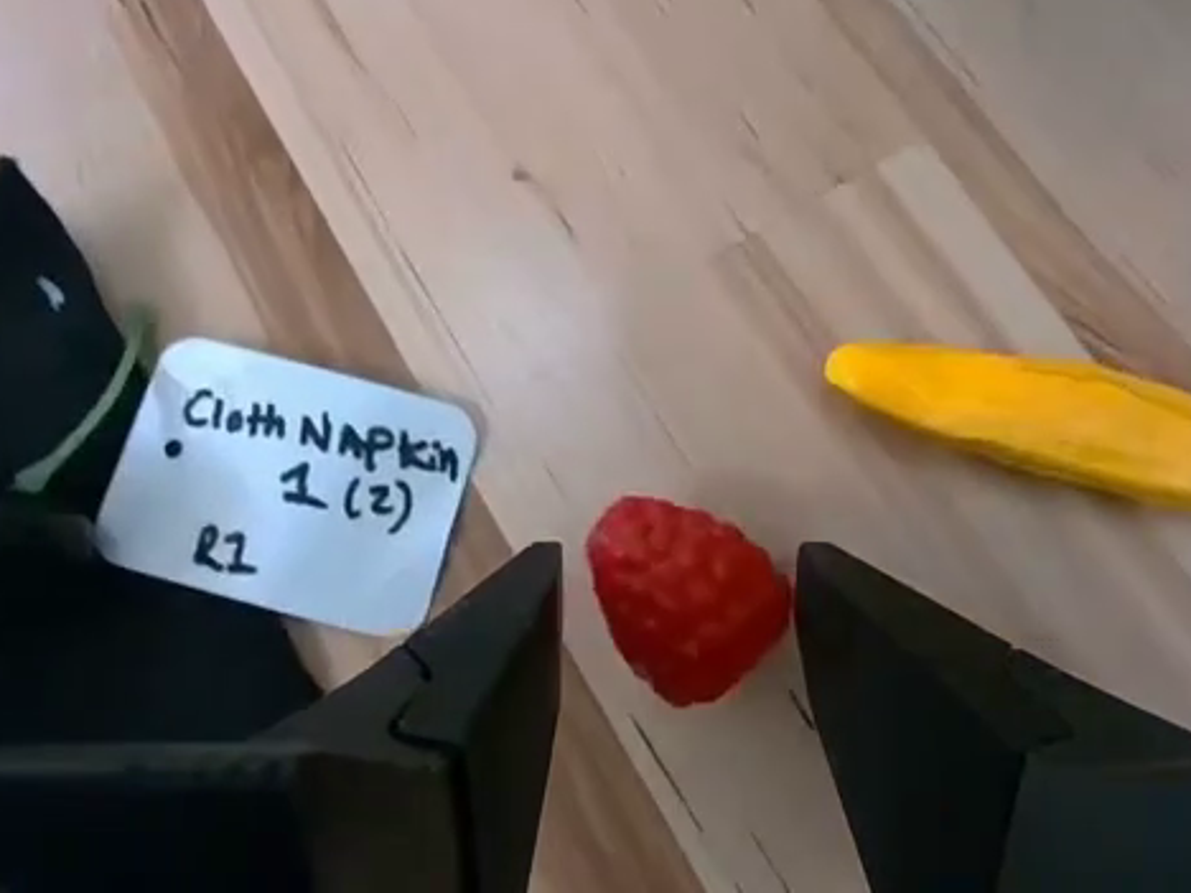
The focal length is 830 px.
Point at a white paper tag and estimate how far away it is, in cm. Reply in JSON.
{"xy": [296, 482], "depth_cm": 12.1}
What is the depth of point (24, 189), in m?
0.124
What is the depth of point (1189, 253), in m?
0.125
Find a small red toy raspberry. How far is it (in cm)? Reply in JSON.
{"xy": [690, 594], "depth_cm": 10.1}
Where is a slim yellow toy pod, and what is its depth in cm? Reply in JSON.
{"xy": [1080, 426], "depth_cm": 10.7}
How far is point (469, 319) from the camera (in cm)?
12.8
